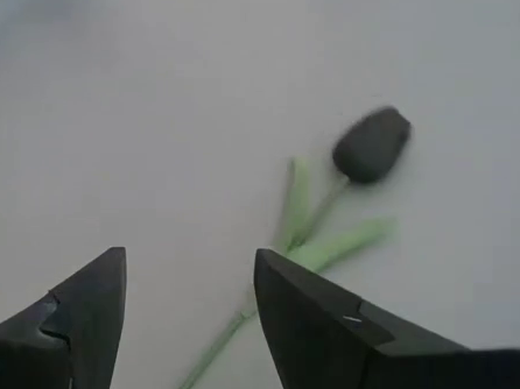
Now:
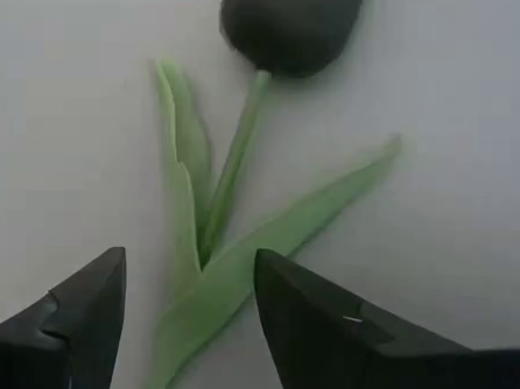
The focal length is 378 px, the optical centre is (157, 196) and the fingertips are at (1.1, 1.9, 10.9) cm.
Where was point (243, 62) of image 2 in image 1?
[336, 170]
